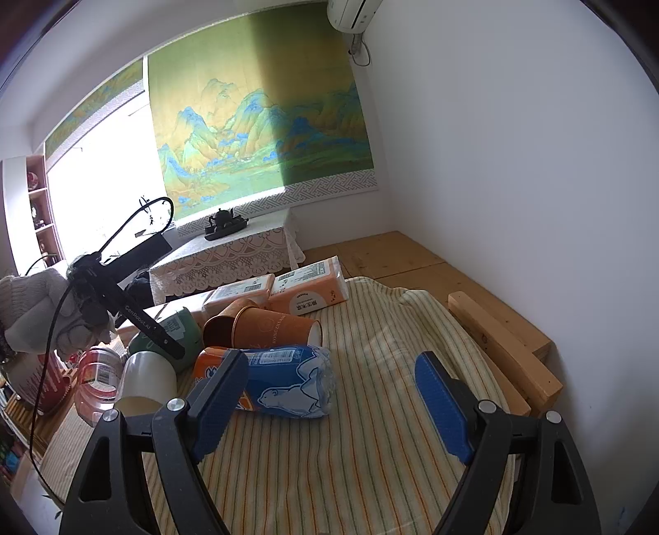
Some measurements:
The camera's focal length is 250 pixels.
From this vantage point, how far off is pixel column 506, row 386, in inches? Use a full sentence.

Looking through the camera, pixel column 506, row 386 is about 7.9in away.

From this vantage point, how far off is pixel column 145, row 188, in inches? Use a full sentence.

Looking through the camera, pixel column 145, row 188 is about 78.6in away.

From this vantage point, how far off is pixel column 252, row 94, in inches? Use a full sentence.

Looking through the camera, pixel column 252, row 94 is about 50.2in away.

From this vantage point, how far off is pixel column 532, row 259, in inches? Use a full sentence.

Looking through the camera, pixel column 532, row 259 is about 23.0in away.

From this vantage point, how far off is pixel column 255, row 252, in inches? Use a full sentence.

Looking through the camera, pixel column 255, row 252 is about 40.8in away.

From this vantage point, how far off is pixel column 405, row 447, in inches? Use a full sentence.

Looking through the camera, pixel column 405, row 447 is about 6.2in away.

